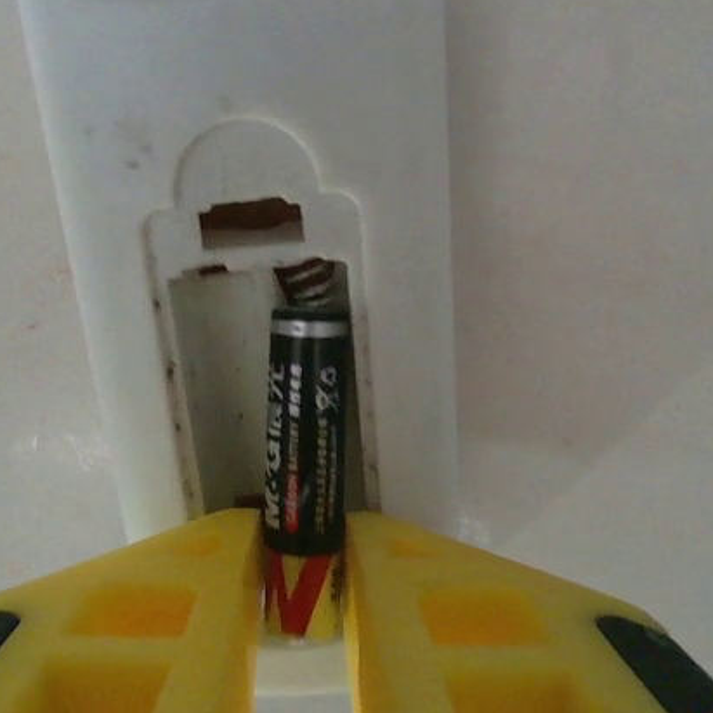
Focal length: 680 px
- Which is the closer one to the gripper tips, the white remote at (x=248, y=110) or the spring at (x=307, y=278)?
- the spring
- To point directly at the black battery at (x=307, y=438), which way does the arm need to shift in the wrist camera view, upward or downward?
- up
